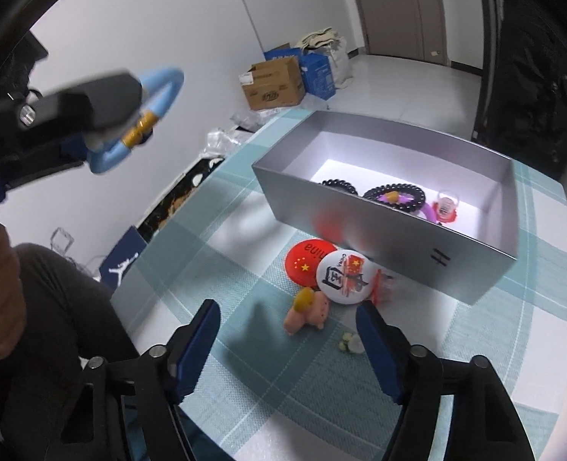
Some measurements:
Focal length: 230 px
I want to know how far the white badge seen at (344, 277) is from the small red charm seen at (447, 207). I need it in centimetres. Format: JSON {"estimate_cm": 10.4}
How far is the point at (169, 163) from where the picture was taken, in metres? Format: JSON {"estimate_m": 0.949}
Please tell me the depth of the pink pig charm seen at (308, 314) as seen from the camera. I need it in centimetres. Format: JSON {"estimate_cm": 13.9}
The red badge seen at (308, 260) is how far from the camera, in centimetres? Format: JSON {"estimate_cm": 17.2}
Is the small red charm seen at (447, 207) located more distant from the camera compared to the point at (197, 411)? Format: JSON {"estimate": true}
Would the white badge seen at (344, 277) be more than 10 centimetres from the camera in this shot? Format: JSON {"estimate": true}
